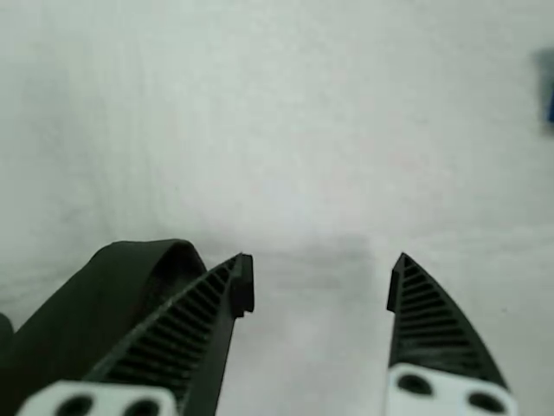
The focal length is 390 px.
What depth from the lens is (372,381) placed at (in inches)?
5.34

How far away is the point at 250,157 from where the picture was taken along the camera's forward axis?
15.0 centimetres

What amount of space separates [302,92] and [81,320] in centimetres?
10.7

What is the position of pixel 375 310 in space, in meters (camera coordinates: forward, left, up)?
(0.138, -0.035, -0.036)

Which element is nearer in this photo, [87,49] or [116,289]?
[116,289]

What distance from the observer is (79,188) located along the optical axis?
0.161 metres

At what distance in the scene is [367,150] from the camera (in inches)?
5.64

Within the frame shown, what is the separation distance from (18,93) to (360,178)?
0.150 m

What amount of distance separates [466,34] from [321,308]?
0.112 meters

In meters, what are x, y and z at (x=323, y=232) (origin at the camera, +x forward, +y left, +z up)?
(0.143, -0.017, -0.009)

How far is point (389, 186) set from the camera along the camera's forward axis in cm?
14.1

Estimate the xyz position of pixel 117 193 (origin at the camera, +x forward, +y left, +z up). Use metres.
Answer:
(0.158, 0.064, 0.006)

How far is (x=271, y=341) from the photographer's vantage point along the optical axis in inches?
5.61

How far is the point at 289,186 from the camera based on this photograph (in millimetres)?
147

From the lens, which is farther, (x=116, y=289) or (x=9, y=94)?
(x=9, y=94)

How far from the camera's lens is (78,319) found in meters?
0.113

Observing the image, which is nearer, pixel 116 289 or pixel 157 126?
pixel 116 289

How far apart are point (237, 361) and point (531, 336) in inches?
3.95

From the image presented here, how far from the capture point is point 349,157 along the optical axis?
144 millimetres

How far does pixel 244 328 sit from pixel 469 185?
9.5 cm

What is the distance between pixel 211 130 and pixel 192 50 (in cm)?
3.4
